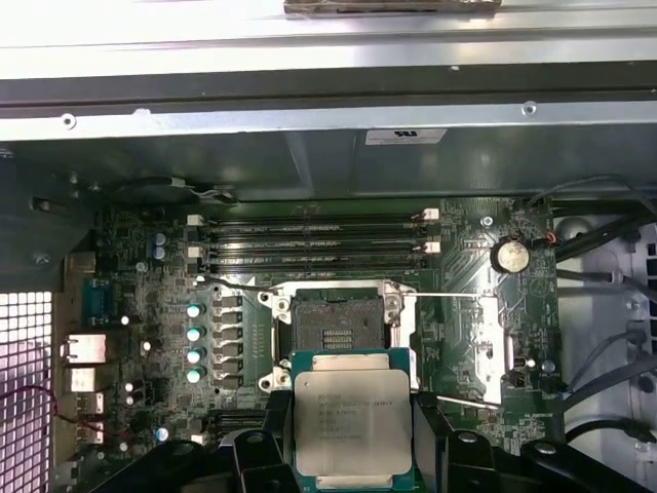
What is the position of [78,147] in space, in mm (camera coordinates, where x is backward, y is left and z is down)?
(-166, 102, -43)

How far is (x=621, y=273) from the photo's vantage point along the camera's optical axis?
0.272 metres

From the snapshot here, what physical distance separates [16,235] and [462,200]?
0.245m

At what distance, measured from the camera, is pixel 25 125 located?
0.401ft

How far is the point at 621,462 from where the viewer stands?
0.267m

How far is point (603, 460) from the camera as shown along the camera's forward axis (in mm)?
267

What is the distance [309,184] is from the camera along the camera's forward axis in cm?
22.8

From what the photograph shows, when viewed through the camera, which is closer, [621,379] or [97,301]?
[621,379]

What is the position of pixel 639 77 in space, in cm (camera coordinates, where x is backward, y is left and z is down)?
(-11.9, -9.2, -5.1)

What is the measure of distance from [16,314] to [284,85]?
0.188m

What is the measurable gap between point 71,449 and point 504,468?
0.815 feet

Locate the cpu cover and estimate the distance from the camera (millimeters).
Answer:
[464,350], 260 millimeters

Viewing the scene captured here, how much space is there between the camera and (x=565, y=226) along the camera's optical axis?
280 millimetres

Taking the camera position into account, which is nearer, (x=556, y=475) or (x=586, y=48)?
(x=556, y=475)

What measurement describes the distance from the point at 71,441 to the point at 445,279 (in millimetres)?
250

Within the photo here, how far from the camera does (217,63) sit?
0.971 ft

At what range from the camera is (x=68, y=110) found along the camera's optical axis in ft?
0.400

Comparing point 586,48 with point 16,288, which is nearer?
point 16,288
